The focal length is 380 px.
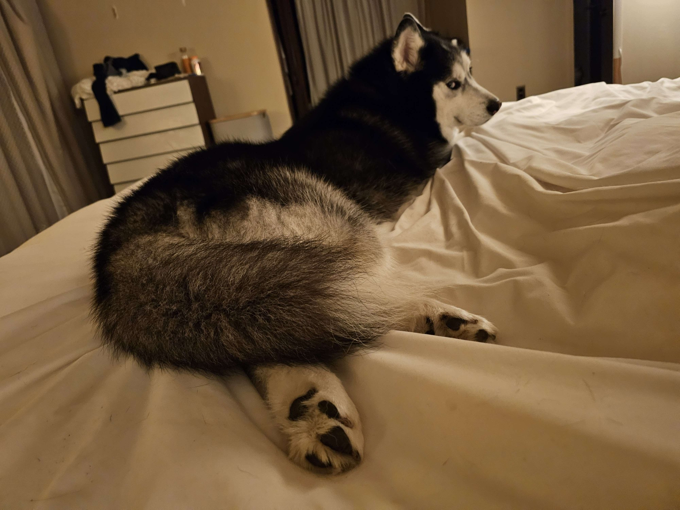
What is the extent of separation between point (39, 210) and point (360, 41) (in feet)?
12.1

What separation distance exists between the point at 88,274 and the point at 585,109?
2.06m

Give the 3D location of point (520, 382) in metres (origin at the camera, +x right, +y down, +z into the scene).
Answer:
(0.23, 0.16, 0.48)

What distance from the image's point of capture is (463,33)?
4.04m

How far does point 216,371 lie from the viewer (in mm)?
597

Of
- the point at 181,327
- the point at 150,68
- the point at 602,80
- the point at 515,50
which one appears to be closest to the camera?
the point at 181,327

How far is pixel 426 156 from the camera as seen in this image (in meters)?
1.59

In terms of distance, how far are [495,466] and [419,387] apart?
0.42 feet

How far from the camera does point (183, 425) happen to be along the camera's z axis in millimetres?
530

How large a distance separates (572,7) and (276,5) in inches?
116

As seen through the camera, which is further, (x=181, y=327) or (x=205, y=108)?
(x=205, y=108)

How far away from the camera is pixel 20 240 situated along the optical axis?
10.2 ft

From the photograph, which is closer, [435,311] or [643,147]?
[435,311]

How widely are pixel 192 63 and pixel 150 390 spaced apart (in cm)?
451

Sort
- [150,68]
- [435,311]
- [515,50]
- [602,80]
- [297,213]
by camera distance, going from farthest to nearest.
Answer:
[150,68], [515,50], [602,80], [297,213], [435,311]

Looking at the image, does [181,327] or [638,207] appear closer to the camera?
[181,327]

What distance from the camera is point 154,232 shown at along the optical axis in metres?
0.81

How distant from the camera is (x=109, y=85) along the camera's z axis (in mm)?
3703

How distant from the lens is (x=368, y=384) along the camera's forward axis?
1.85 ft

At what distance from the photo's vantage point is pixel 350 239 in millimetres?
987

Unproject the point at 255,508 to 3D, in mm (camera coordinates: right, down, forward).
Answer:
(-91, 273, 411)

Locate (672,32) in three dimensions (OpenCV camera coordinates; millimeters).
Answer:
(2358, -1575, 2703)

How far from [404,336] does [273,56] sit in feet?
14.9
